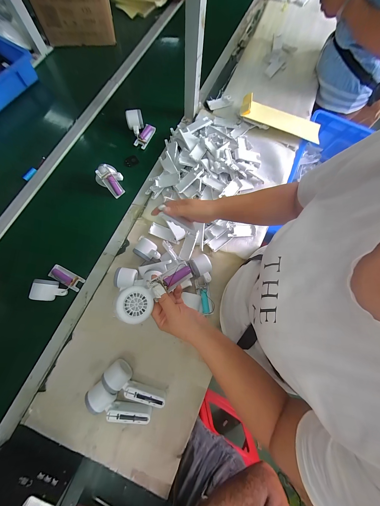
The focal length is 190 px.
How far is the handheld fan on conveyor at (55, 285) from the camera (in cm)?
52.6
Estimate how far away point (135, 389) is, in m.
0.45
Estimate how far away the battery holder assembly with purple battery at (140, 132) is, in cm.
67.5
